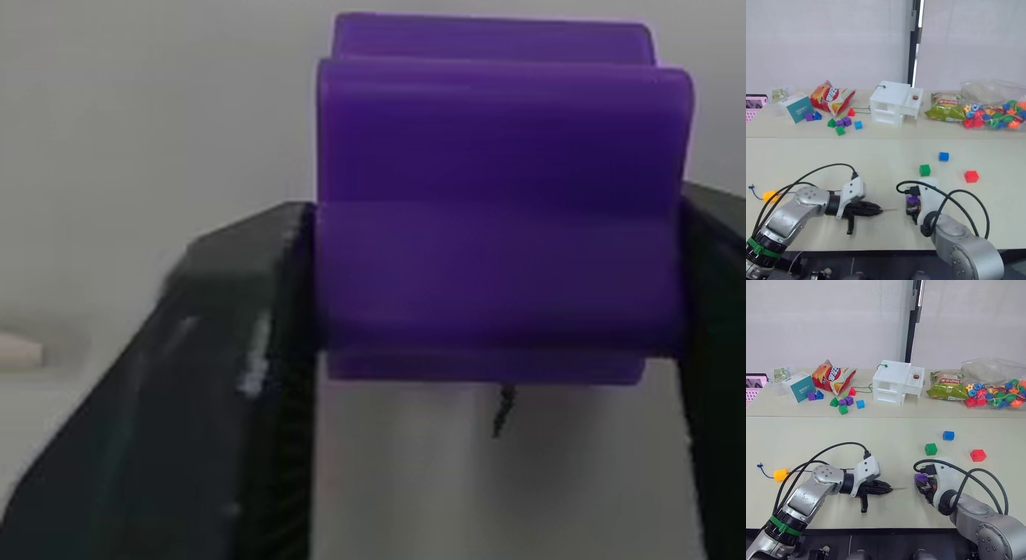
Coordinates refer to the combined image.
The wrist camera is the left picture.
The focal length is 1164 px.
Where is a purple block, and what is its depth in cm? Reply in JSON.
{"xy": [504, 199], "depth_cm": 9.0}
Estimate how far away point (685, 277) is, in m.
0.089
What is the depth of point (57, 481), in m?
0.066
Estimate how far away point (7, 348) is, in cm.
11.4
